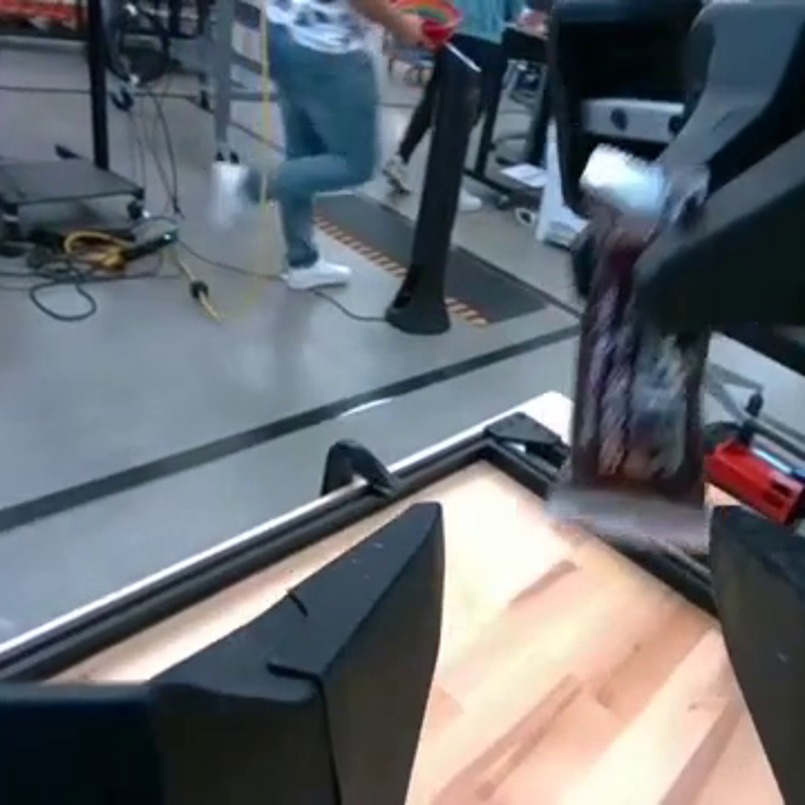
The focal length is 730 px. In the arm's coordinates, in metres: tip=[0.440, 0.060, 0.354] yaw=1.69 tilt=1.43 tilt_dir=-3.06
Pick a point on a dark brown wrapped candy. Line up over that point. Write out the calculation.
Dark brown wrapped candy: pixel (640, 403)
Where the gripper would land: below the picture
Offset right in the picture ≈ 0.006 m
Offset up in the picture ≈ 0.016 m
Picture right, in the arm's axes = (cos(yaw), sin(yaw)) = (cos(1.69), sin(1.69)) = (-0.119, 0.993)
Picture up, in the arm's axes = (-sin(yaw), cos(yaw)) = (-0.993, -0.119)
Move = offset right * picture right + offset up * picture up = 0.006 * (-0.119, 0.993) + 0.016 * (-0.993, -0.119) = (-0.017, 0.004) m
Target = tip + move = (0.440, 0.060) + (-0.017, 0.004) = (0.423, 0.064) m
Length of the move = sqrt((-0.017)^2 + 0.004^2) = 0.017 m
Already lined up (within 0.02 m)? 0.017 < 0.02, so yes
